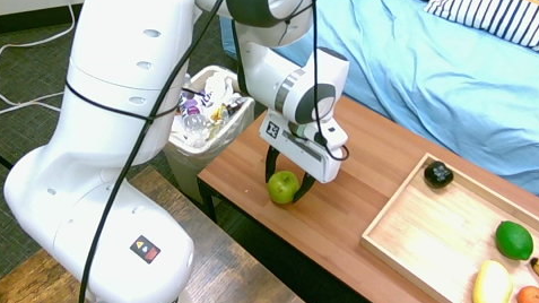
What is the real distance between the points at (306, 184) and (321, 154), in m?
0.087
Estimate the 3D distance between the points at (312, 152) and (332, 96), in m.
0.153
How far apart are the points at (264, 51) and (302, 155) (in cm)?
25.5
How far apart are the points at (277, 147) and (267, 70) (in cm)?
23.8
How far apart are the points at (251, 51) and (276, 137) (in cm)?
27.7
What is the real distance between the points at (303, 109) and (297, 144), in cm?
17.7
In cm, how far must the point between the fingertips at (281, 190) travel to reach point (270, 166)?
6.0
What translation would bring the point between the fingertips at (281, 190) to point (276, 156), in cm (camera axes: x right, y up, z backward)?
-1.3, 7.9, 1.5
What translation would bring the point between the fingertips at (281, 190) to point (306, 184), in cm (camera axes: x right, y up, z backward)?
5.1, 2.5, 6.6
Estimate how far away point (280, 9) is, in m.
0.442
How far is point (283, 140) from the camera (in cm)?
98.2
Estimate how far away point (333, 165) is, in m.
0.912
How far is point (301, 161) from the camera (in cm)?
95.5
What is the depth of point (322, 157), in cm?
91.6
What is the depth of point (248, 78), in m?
0.842
